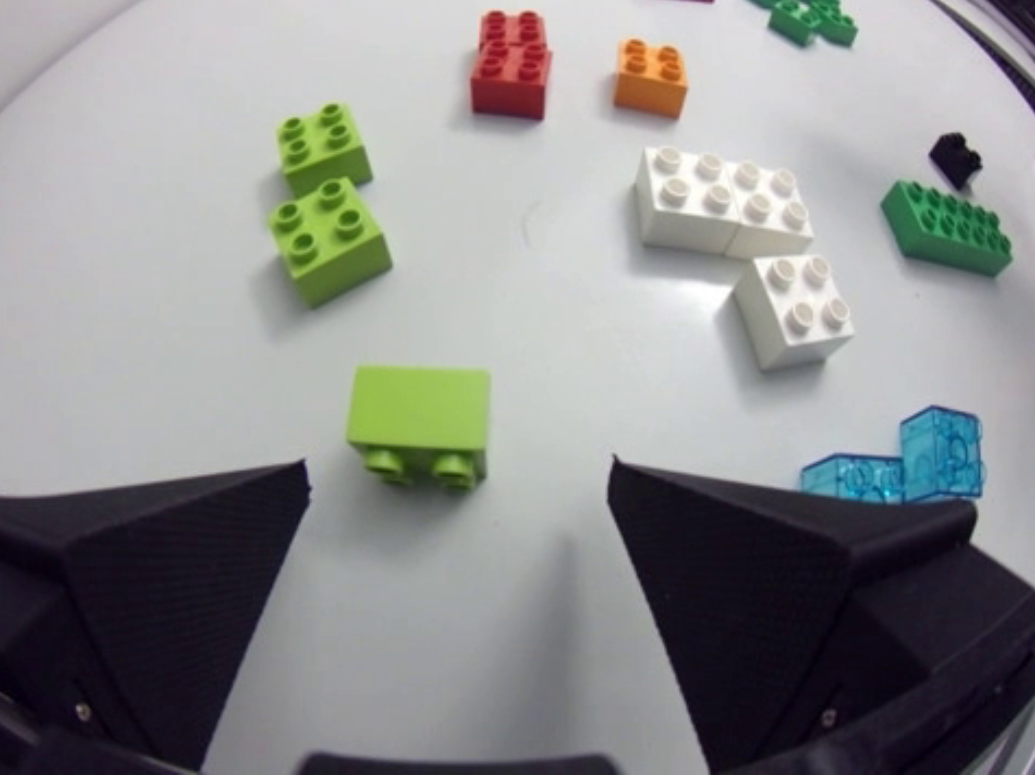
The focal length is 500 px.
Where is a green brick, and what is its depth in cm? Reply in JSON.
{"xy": [417, 423], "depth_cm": 10.7}
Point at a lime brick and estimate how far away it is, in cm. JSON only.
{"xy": [330, 238], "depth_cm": 14.9}
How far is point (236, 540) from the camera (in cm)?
7.6
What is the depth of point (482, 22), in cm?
20.5
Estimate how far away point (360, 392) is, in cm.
11.2
